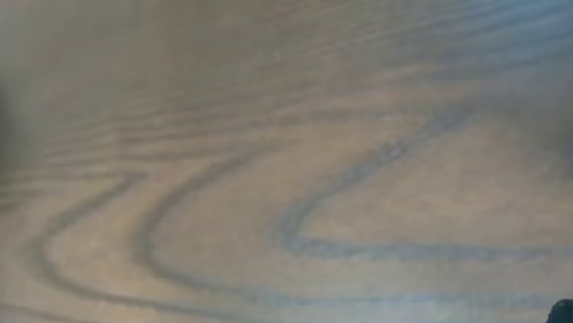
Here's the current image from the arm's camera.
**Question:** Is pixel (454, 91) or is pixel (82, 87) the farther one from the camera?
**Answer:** pixel (82, 87)

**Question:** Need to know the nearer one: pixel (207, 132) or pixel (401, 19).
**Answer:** pixel (401, 19)

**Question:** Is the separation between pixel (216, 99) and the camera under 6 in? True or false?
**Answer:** false

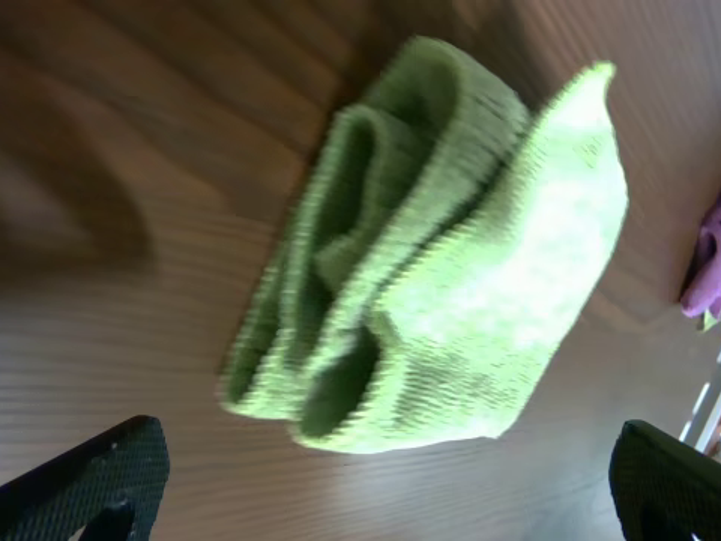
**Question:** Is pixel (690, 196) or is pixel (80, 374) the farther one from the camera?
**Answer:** pixel (690, 196)

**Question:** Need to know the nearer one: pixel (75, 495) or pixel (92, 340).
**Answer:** pixel (75, 495)

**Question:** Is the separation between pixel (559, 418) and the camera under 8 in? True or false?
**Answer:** false

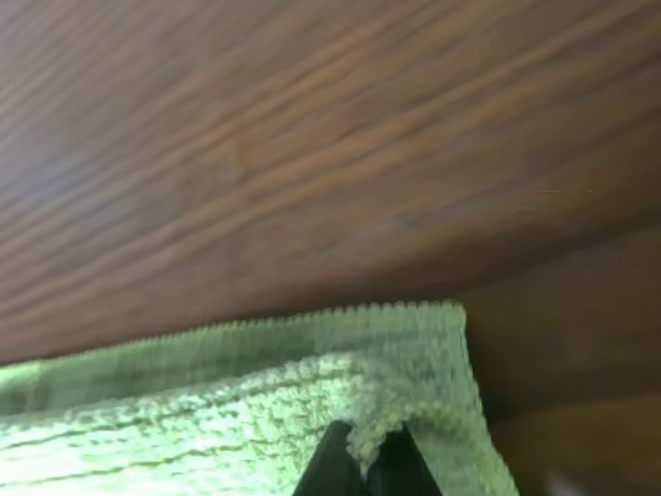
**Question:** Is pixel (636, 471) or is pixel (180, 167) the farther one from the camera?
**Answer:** pixel (180, 167)

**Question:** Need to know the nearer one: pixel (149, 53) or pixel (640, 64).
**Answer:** pixel (640, 64)

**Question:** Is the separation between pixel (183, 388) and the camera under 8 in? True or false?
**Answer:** true

